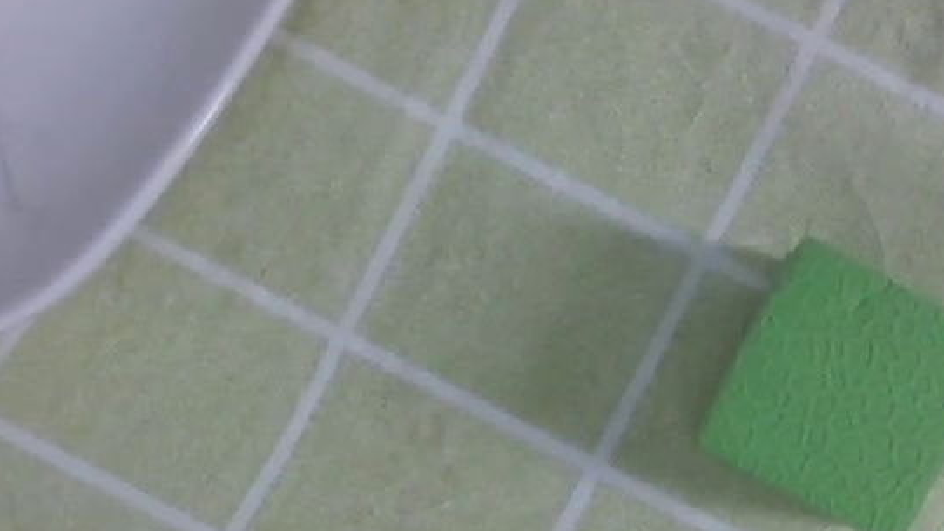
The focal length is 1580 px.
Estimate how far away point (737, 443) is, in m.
0.23
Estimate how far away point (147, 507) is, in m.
0.27
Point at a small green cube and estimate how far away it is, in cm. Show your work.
Position in the image: (857, 378)
Endpoints: (795, 497), (905, 288)
Span in pixels = √((905 - 795)² + (497 - 288)²) = 236 px
Actual span ≈ 3.5 cm
Depth = focal length × actual span / span in pixels = 1580 × 3.5 / 236 = 23.4 cm
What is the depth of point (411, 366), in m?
0.27
